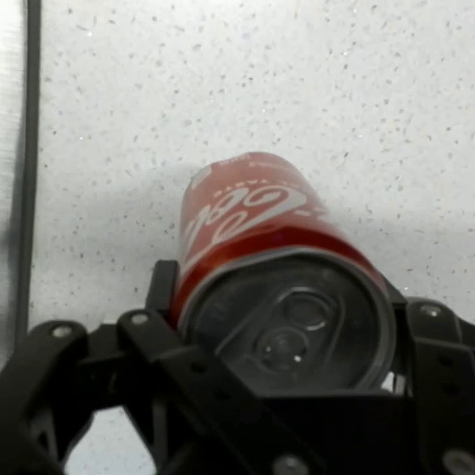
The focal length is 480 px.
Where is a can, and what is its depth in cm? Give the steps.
Pixel: (282, 304)
Opposite edges: (179, 273), (379, 273)
Size in pixels = 379 - 179 = 200 px
Real size: about 5.3 cm
Depth = focal length * real size / size in pixels = 480 * 5.3 / 200 = 12.7 cm
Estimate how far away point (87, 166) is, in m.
0.249
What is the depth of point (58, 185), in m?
0.249
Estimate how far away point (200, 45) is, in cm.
24.0
